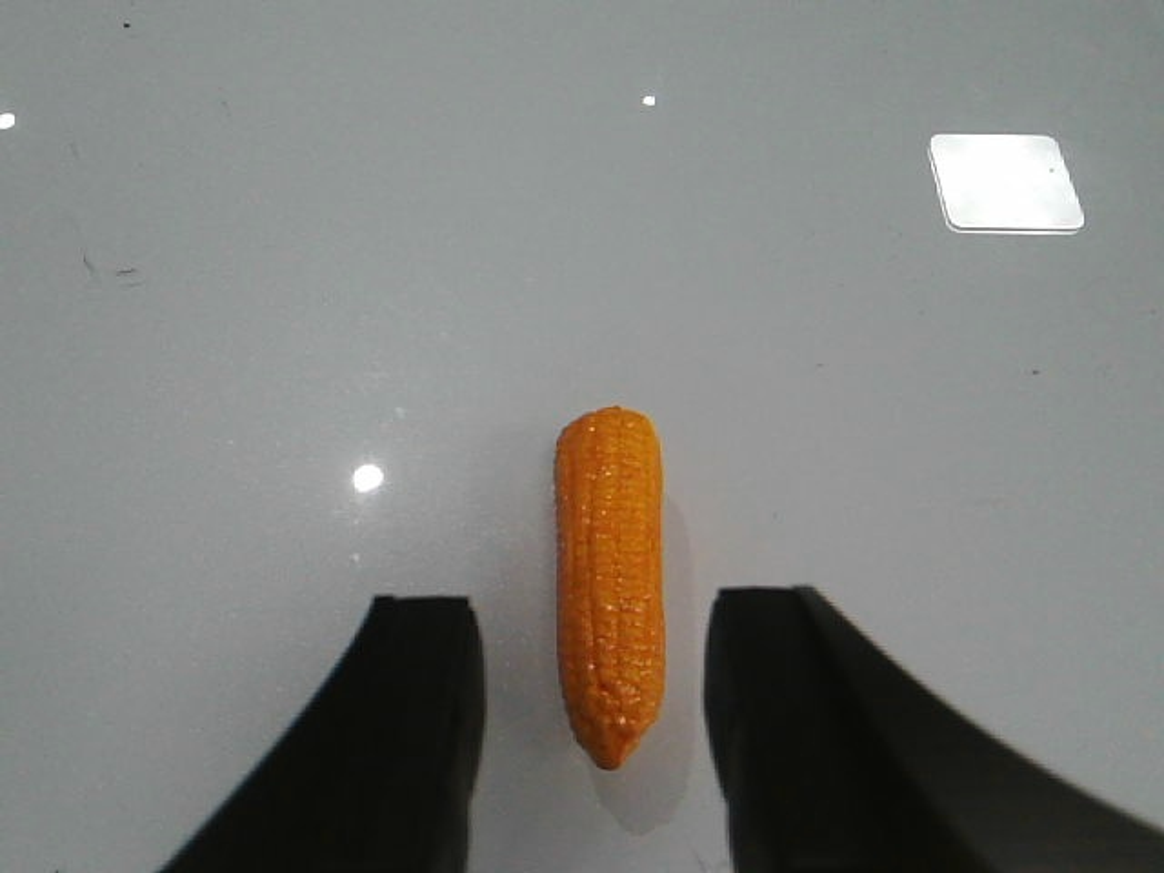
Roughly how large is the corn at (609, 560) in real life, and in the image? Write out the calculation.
Actual span ≈ 13.3 cm
Edges: (607, 410), (614, 768)
Apparent span = sqrt((614 - 607)^2 + (768 - 410)^2) = 358 px
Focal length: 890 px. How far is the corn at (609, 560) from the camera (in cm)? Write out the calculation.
Depth = focal length * actual span / apparent span = 890 * 13.3 / 358 = 33.1 cm
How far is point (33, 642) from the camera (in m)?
0.353
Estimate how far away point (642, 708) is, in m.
0.306
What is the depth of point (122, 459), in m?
0.399
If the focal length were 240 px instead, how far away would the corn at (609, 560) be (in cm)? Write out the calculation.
Depth = focal length * actual span / apparent span = 240 * 13.3 / 358 = 8.9 cm
